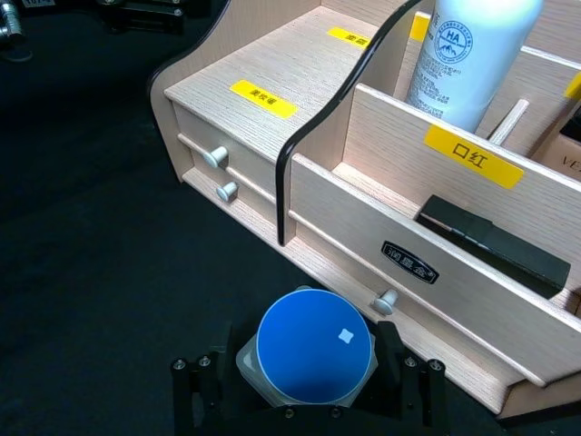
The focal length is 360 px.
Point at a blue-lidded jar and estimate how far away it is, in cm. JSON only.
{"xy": [315, 343], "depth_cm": 16.5}
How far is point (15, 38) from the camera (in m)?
0.217
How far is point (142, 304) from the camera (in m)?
0.232
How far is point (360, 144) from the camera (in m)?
0.227
